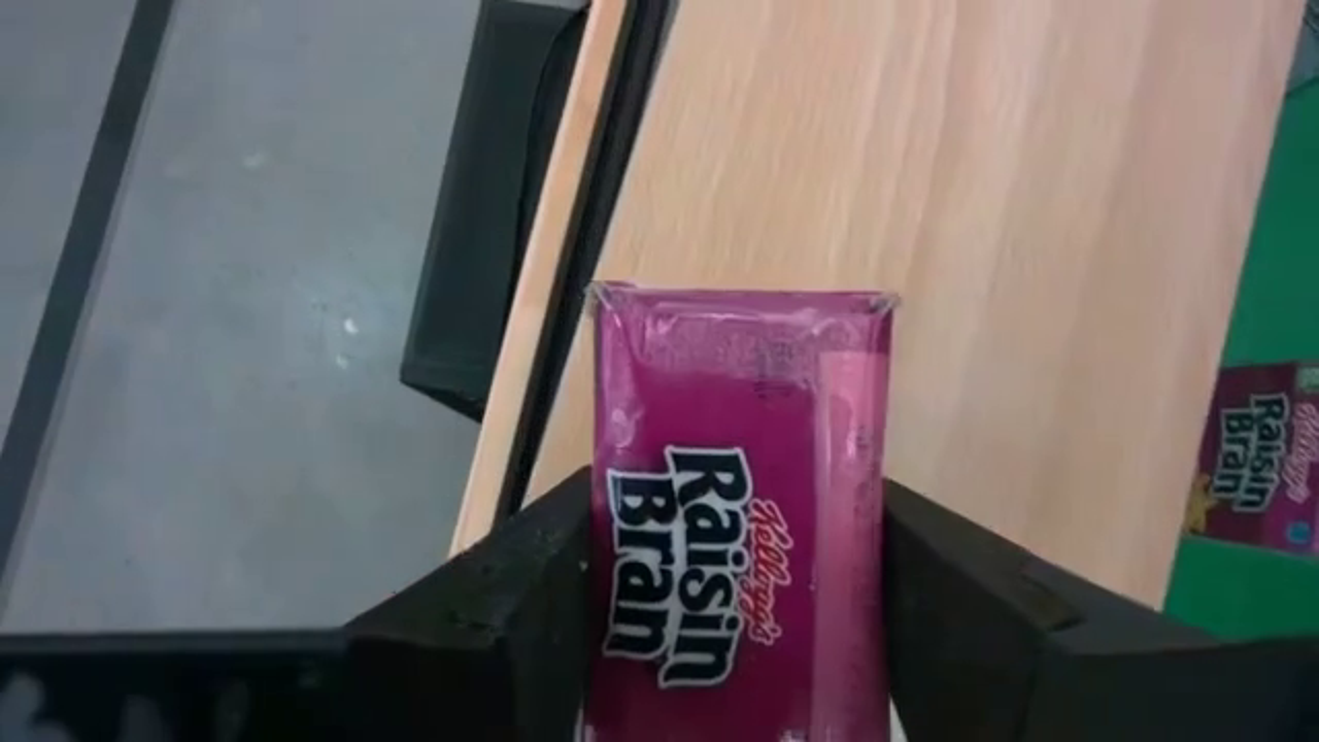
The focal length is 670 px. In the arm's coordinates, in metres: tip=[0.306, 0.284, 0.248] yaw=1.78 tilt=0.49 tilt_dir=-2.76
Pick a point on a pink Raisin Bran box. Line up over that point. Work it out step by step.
Pink Raisin Bran box: at (745, 506)
Going straight down, the gripper lands at: (726, 493)
Error right in the image ≈ 0.002 m
Error up in the image ≈ 0.000 m
Image right, in the arm's axes = (cos(yaw), sin(yaw)) = (cos(1.78), sin(1.78)) = (-0.208, 0.978)
Image up, in the arm's axes = (-sin(yaw), cos(yaw)) = (-0.978, -0.208)
Move = error right * image right + error up * image up = 0.002 * (-0.208, 0.978) + 0.000 * (-0.978, -0.208) = (0.000, 0.002) m
New position = tip + move = (0.306, 0.284) + (0.000, 0.002) = (0.306, 0.286) m
Distance to move = sqrt(0.000^2 + 0.002^2) = 0.002 m
Already lined up (within 0.02 m)? 0.002 < 0.02, so yes
